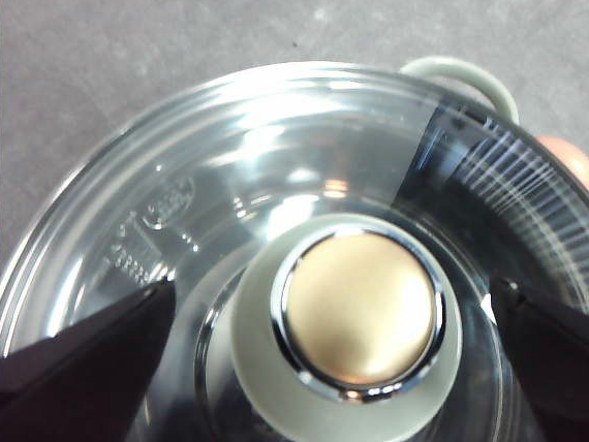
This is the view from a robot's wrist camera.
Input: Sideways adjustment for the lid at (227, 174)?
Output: My estimate is 4.9 cm to the left.
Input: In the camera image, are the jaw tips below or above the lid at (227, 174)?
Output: The jaw tips appear below the lid at (227, 174) in the camera image.
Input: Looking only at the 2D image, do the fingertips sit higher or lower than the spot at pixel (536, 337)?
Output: In the 2D image, the fingertips appear higher than the spot at pixel (536, 337).
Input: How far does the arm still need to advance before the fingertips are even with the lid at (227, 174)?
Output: 9.3 cm from the fingertips.
